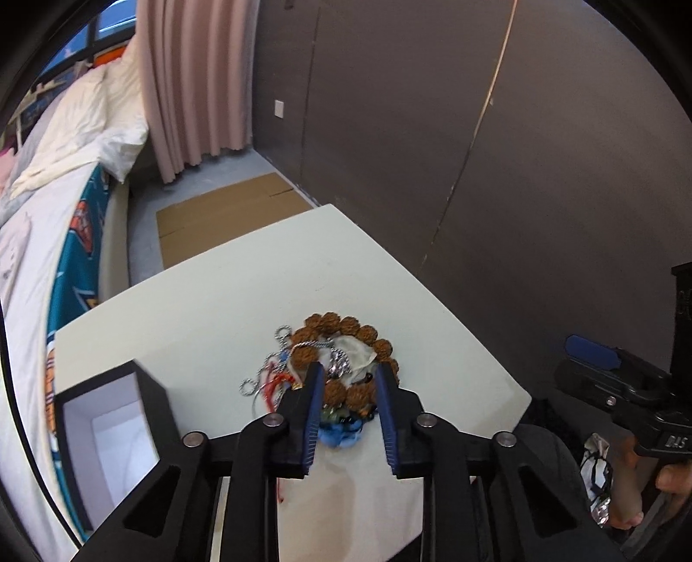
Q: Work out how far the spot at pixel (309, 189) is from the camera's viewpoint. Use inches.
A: 44
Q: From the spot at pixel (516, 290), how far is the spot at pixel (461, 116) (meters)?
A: 0.42
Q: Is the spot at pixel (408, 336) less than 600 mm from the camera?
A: yes
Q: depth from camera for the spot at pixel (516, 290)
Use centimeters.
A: 53
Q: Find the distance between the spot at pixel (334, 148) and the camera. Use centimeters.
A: 85
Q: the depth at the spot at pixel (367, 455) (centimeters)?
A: 18
